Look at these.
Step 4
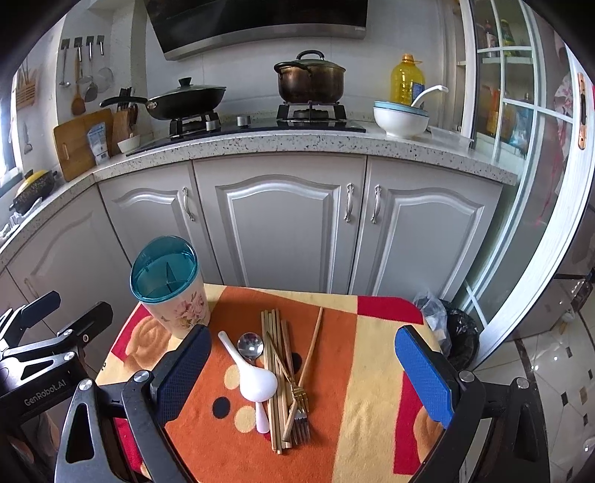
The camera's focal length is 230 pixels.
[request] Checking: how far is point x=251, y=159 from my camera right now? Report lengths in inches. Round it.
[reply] About 20 inches.
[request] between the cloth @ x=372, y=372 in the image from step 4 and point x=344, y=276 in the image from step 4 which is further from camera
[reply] Point x=344, y=276 in the image from step 4 is farther.
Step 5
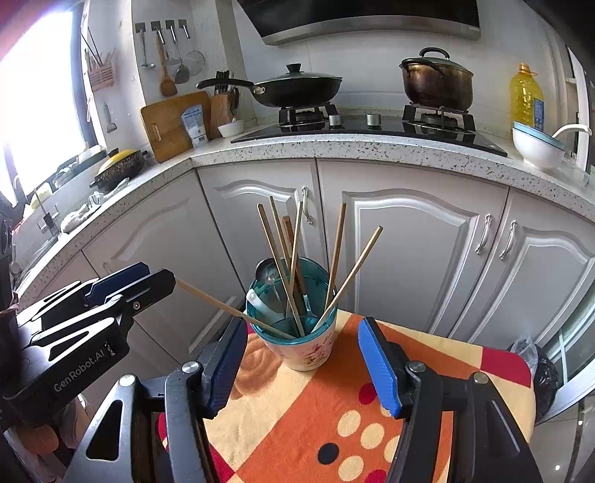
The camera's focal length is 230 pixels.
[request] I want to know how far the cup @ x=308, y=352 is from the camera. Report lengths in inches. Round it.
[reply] Looks like 11 inches.
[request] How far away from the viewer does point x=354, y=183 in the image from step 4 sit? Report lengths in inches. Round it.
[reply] Roughly 21 inches.
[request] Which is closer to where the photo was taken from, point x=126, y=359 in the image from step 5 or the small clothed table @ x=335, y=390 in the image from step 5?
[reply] That's the small clothed table @ x=335, y=390 in the image from step 5.
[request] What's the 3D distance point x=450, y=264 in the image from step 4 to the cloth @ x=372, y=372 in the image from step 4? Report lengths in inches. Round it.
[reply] Close to 22 inches.
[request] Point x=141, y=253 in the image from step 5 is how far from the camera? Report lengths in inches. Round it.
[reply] Maybe 23 inches.
